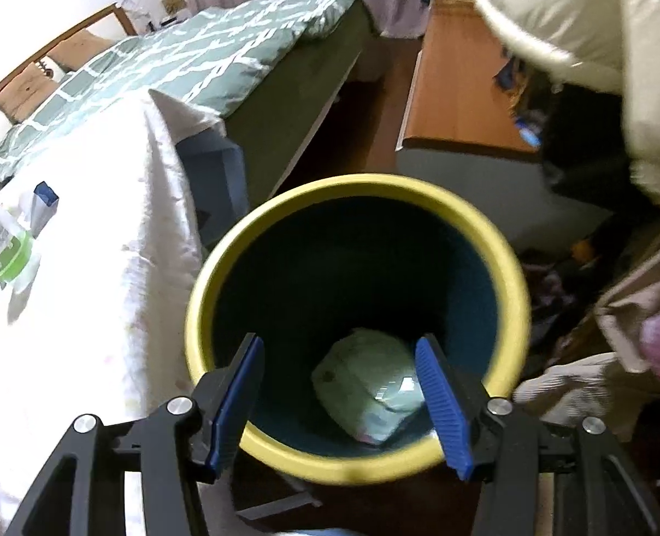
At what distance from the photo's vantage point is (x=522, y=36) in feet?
0.625

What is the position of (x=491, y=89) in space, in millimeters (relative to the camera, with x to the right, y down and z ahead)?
(331, -366, 563)

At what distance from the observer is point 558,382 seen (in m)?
0.327

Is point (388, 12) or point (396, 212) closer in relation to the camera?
point (396, 212)

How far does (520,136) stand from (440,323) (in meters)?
0.365

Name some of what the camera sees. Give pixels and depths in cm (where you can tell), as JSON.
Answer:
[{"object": "bed", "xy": [211, 43], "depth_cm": 111.6}, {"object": "wooden desk", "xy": [457, 82], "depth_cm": 59.8}, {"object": "pale green packet", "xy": [370, 393], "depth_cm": 38.3}, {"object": "green-lidded jar", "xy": [12, 251]}, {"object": "table", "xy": [86, 240], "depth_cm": 23.1}]

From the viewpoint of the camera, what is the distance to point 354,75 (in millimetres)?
1968

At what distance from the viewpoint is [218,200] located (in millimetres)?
580

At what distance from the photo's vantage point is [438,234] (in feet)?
0.880

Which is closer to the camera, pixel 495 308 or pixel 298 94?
pixel 495 308

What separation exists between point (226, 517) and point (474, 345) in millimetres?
235

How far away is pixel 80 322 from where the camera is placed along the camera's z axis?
182 mm

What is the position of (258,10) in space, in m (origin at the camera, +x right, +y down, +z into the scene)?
(-0.391, -1.363, 1.370)

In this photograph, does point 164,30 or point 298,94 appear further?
point 164,30

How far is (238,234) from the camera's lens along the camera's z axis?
266 mm

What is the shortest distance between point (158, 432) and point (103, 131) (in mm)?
420

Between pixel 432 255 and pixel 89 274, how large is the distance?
11.24 inches

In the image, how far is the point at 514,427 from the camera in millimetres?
65
